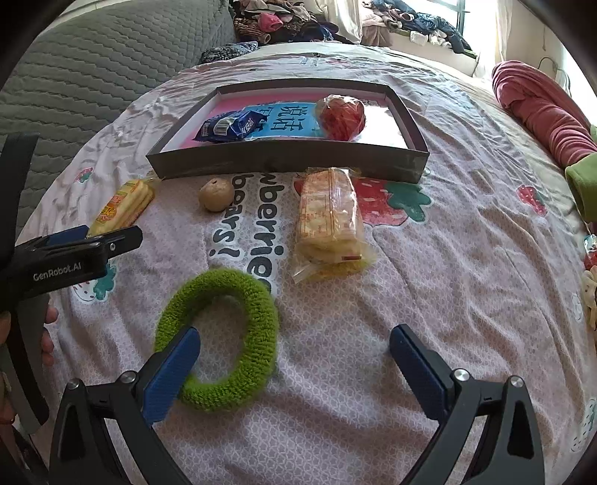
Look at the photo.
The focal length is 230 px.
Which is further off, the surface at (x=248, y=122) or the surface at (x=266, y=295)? The surface at (x=248, y=122)
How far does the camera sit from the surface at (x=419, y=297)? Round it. Roughly 13 centimeters
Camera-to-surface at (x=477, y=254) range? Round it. Roughly 14 centimeters
